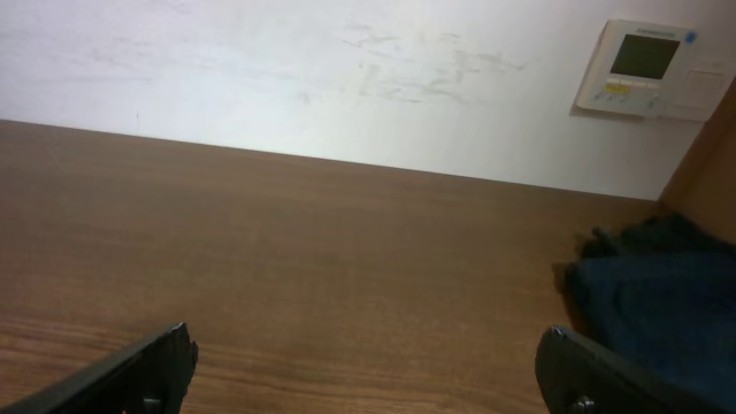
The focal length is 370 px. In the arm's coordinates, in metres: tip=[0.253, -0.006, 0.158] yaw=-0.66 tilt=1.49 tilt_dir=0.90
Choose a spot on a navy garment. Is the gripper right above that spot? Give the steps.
Navy garment: pixel (656, 299)
Going straight down, the gripper lands: below the image
Offset right in the image: about 0.303 m
Offset up in the image: about 0.208 m
Image right, in the arm's axes = (cos(yaw), sin(yaw)) = (cos(-0.66), sin(-0.66)) = (0.790, -0.613)
Image up, in the arm's axes = (-sin(yaw), cos(yaw)) = (0.613, 0.790)
Move = offset right * image right + offset up * image up = 0.303 * (0.790, -0.613) + 0.208 * (0.613, 0.790) = (0.367, -0.021) m
Target = tip + move = (0.253, -0.006) + (0.367, -0.021) = (0.620, -0.027) m
Length of the move = sqrt(0.367^2 + (-0.021)^2) = 0.368 m
Lined up (within 0.02 m)? 0.368 >= 0.02, so no
